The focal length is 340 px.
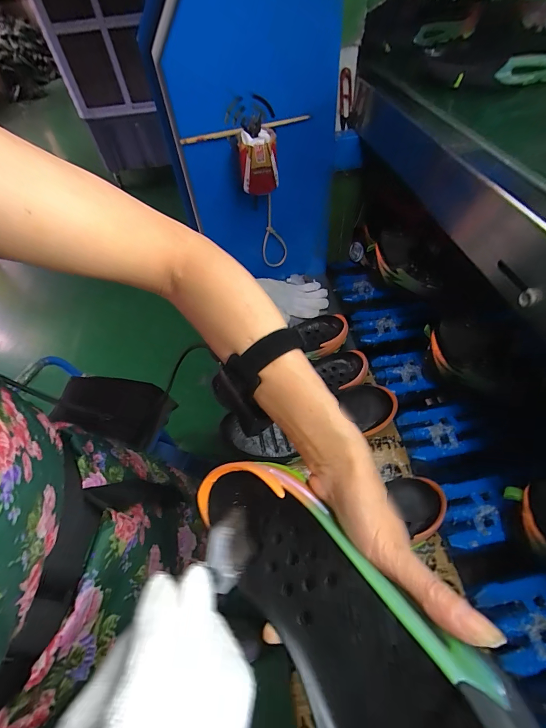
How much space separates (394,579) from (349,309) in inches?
27.57

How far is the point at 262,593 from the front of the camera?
0.803 feet

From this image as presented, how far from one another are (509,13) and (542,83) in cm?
29.8

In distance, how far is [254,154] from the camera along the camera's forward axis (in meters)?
0.567

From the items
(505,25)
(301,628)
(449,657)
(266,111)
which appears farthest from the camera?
(505,25)

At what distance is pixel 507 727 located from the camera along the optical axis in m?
0.140

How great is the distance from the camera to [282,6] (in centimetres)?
63.7

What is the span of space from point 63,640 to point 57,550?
57mm

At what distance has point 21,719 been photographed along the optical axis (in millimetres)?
217

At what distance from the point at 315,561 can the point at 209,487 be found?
9.8 cm

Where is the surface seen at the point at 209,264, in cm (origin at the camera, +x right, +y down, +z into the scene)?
(-5.4, -8.4, 28.7)

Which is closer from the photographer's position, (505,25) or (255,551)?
(255,551)

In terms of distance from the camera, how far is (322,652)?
8.31 inches

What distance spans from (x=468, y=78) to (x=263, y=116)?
1.033ft

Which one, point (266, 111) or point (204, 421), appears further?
point (204, 421)

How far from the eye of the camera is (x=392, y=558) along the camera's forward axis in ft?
0.648

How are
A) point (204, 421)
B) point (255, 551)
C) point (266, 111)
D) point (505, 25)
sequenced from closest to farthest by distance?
point (255, 551) < point (266, 111) < point (505, 25) < point (204, 421)

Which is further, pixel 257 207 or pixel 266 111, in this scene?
pixel 257 207

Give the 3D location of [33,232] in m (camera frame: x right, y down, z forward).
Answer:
(-0.136, -0.075, 0.193)

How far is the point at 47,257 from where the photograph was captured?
0.210 meters

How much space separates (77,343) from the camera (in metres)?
1.544

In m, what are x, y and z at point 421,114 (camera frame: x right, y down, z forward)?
(0.208, -0.351, 0.477)

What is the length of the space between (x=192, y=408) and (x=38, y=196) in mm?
1372
